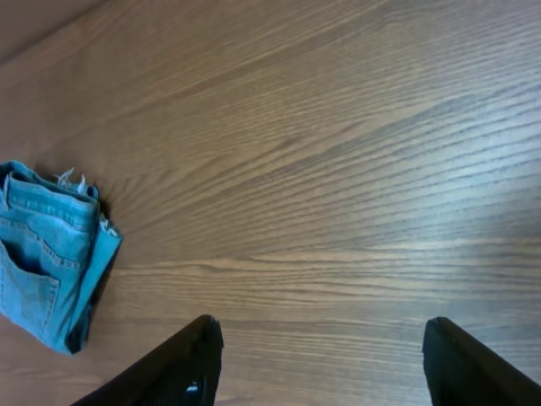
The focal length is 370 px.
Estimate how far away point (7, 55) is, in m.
0.622
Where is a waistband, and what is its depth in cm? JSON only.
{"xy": [27, 192], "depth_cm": 50.1}
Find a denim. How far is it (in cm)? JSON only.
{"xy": [58, 240], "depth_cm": 49.3}
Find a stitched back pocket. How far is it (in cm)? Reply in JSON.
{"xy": [27, 288], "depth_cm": 52.1}
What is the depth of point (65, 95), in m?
0.562
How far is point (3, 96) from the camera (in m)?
0.645
